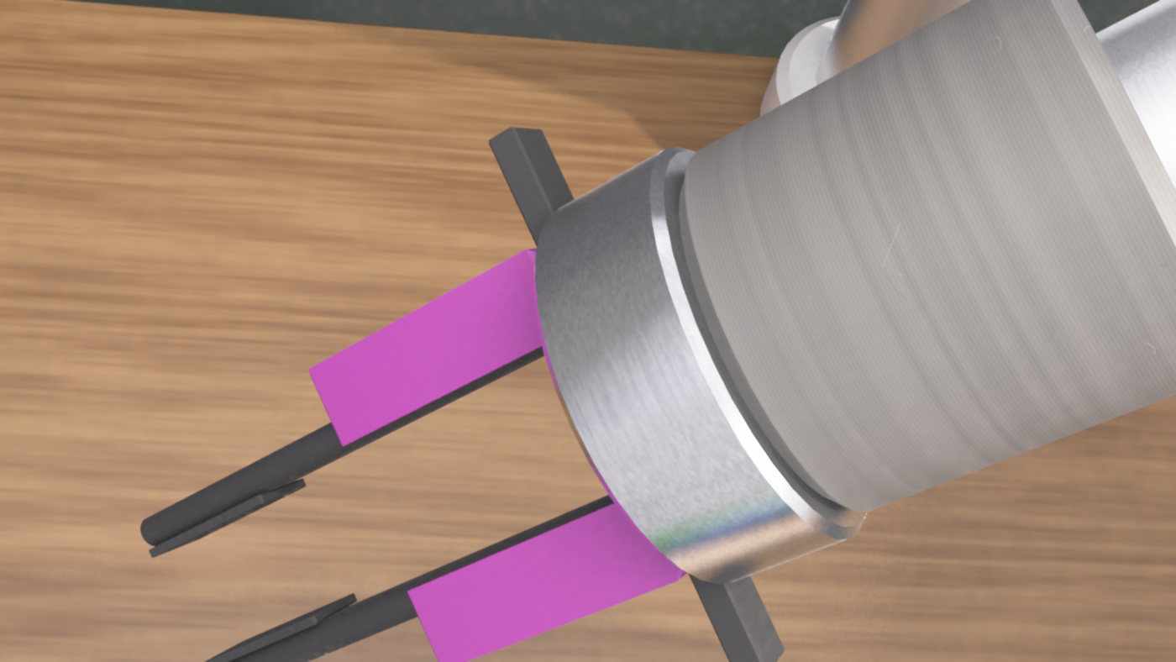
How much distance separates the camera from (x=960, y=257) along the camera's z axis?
0.160 metres

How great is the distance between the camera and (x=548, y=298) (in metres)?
0.189

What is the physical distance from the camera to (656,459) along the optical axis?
0.589 ft

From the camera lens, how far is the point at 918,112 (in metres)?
0.166

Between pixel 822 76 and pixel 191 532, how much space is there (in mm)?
297

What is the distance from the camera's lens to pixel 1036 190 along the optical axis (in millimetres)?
156

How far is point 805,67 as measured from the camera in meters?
0.461

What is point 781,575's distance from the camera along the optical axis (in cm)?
42.0

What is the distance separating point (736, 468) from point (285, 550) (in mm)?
266

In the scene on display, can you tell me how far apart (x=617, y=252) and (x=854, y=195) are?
37mm

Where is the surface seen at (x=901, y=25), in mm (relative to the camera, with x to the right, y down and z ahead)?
(105, -102, 400)

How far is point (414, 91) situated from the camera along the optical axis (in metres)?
0.480

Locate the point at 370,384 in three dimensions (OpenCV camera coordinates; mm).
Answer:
(-42, 10, 231)

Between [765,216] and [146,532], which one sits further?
[146,532]

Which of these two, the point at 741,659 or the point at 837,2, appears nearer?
the point at 741,659

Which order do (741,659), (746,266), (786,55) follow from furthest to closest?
(786,55) > (741,659) > (746,266)

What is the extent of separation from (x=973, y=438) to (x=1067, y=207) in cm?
3.8

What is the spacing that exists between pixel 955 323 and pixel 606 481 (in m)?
0.057

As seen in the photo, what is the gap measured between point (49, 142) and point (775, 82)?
0.278 m

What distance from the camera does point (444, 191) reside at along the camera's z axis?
464mm

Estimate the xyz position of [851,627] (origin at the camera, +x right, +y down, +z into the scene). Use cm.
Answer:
(9.1, 10.3, 41.5)

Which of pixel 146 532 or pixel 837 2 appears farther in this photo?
pixel 837 2

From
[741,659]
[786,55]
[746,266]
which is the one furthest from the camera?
[786,55]
